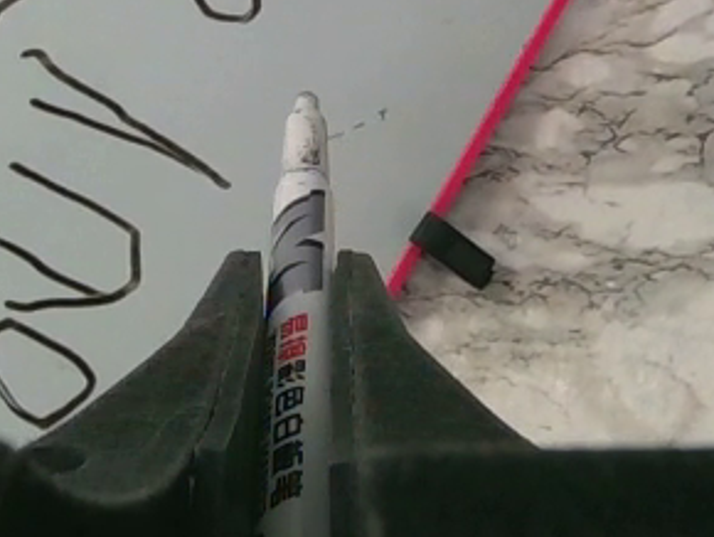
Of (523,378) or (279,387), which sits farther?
(523,378)

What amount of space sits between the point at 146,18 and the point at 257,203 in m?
0.073

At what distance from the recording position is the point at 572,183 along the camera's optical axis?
1.185 feet

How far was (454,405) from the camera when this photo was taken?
0.092 m

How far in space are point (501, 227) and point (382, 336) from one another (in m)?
0.267

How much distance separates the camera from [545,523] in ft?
0.116

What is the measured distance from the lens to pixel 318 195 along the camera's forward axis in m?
0.157

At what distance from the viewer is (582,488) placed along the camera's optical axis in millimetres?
36

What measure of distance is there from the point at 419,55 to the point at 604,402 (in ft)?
0.447

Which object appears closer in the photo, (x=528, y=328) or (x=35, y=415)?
(x=35, y=415)

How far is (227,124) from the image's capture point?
0.330 meters

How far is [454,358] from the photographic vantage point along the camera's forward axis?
14.36 inches

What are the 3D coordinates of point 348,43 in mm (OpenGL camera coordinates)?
(-3, 79, -334)

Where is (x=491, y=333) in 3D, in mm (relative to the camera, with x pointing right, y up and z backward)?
(49, -23, -361)

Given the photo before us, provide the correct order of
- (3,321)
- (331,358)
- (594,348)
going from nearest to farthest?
(331,358) < (3,321) < (594,348)

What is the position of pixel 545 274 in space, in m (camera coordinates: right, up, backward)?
(0.069, -0.002, -0.358)

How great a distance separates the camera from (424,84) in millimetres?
344

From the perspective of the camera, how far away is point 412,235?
13.74 inches

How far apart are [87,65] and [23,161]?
38 mm

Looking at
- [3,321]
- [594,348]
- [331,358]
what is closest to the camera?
[331,358]

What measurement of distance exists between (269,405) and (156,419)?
0.023 meters

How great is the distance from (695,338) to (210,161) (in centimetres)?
17.4

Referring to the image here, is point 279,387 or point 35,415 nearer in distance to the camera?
point 279,387
